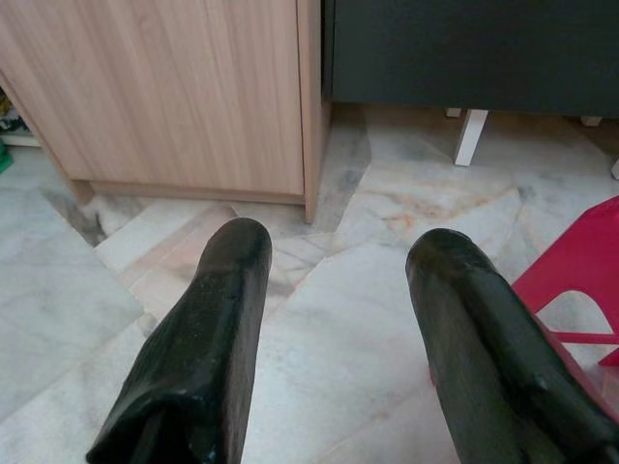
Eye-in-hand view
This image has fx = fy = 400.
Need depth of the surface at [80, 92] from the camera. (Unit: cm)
72.0

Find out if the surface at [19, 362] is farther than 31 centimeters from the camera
Yep.

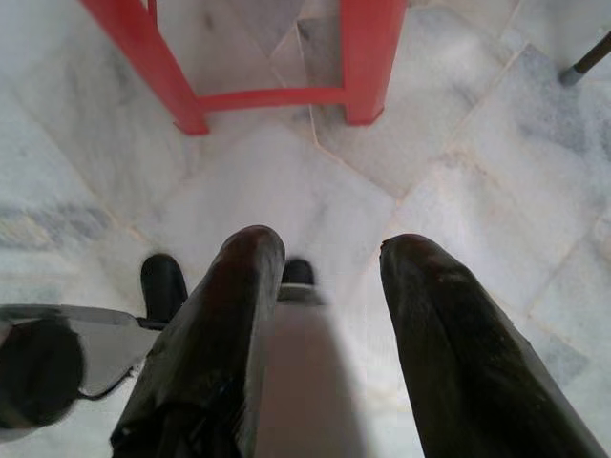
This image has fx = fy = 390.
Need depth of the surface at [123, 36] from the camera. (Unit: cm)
34.6

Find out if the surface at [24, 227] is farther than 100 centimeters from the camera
Nope.

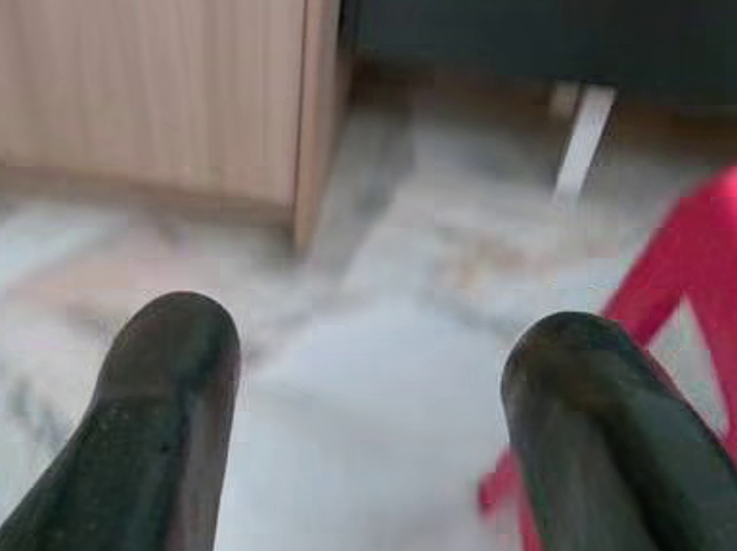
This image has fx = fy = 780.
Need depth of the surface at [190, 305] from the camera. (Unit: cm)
10.0

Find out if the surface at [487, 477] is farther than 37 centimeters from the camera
Yep.

